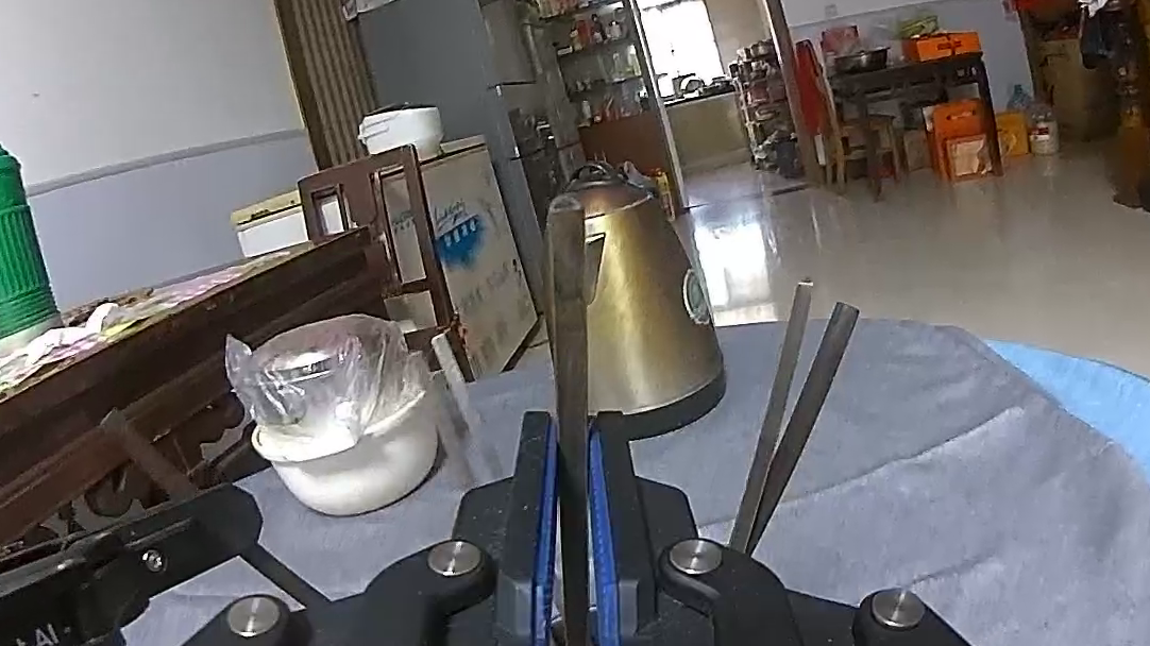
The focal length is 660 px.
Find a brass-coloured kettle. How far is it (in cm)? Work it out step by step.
Position in the image: (657, 368)
Opposite edges: (634, 183), (660, 433)
Apparent size = √((660 − 634)² + (433 − 183)²) = 251 px
Physical size ≈ 21.6 cm
Depth = focal length × physical size ÷ apparent size = 660 × 21.6 ÷ 251 = 56.8 cm
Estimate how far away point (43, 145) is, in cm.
131.7
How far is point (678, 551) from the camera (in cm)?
8.3
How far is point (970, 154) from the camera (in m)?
3.425
